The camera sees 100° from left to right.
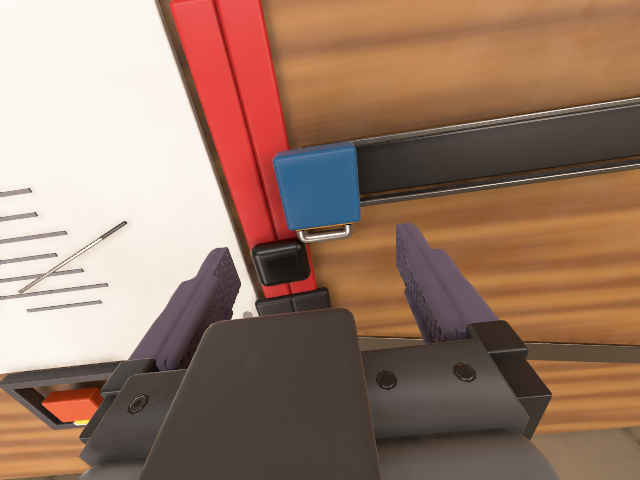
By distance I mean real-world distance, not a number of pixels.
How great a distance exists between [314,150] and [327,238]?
7.4 cm

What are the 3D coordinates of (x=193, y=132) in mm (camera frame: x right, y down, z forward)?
(-102, -87, 218)

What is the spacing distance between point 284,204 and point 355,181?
56 mm

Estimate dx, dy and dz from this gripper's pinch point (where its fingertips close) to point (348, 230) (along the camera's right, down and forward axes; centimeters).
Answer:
(2.7, -1.7, 6.7)

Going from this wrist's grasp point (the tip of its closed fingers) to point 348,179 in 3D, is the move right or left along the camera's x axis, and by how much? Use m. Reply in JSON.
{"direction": "right", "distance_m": 0.024}

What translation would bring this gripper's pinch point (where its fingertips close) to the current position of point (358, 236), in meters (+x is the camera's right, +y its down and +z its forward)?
(0.043, -0.013, 0.119)

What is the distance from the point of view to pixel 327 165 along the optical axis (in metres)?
0.190

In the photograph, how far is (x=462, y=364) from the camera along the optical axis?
0.207 feet

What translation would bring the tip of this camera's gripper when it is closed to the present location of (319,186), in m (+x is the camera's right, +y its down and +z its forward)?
(0.003, -0.049, 0.040)

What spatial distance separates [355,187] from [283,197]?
0.178 feet

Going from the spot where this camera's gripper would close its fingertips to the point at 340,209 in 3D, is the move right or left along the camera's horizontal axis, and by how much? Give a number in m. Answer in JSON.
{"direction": "right", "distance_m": 0.019}

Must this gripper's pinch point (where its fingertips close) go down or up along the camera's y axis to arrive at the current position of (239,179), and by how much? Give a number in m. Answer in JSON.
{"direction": "up", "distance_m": 0.062}

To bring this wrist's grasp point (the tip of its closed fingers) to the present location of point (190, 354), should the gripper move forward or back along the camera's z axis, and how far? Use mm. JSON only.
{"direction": "back", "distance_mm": 55}

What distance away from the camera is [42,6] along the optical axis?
0.177 meters

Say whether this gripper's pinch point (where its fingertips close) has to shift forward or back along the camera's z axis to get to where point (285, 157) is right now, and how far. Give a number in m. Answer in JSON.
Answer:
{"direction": "forward", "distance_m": 0.031}

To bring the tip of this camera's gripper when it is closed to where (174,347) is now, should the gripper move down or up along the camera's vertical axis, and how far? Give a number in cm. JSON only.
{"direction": "down", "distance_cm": 2.8}

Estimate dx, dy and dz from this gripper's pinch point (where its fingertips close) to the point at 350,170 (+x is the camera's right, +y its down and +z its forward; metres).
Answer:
(0.025, -0.059, 0.035)

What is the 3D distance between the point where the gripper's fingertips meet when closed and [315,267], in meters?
0.140

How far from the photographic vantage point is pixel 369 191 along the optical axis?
0.240 m

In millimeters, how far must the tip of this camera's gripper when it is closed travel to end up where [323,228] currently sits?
116
